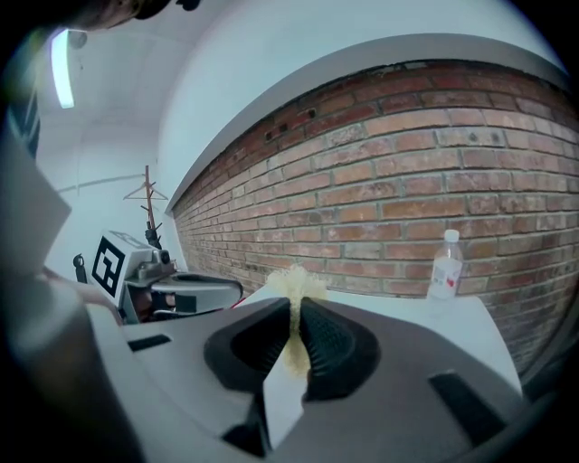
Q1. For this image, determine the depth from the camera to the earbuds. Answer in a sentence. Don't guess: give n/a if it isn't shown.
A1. n/a

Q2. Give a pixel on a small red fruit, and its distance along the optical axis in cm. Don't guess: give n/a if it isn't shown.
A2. n/a

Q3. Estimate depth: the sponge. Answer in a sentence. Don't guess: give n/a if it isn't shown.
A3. In this image, the depth of the sponge is roughly 11.0 centimeters.

